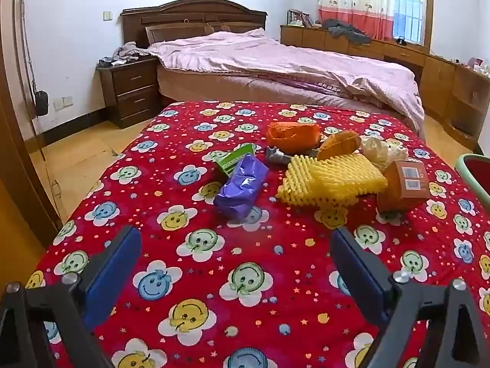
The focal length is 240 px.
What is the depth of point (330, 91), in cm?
102.7
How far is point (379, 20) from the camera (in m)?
2.532
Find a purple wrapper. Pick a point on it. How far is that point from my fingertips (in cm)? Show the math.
Where the fingertips would meet: pixel (236, 223), depth ≈ 13.1 cm
Purple wrapper: pixel (242, 189), depth ≈ 23.7 cm
Ahead = object depth - fingertip depth = 23.7 - 13.1 = 10.6 cm
Right of the fingertips ≈ 0.5 cm
Down from the fingertips ≈ -0.6 cm
Distance = sqrt(ahead^2 + right^2 + down^2) = sqrt(10.6^2 + 0.5^2 + (-0.6)^2) = 10.6 cm
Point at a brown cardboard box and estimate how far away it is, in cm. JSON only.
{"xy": [402, 183], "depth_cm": 19.4}
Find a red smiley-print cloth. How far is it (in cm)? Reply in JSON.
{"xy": [240, 272], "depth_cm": 17.8}
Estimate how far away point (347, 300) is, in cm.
14.7
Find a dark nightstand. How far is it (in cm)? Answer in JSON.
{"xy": [128, 91], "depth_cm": 167.5}
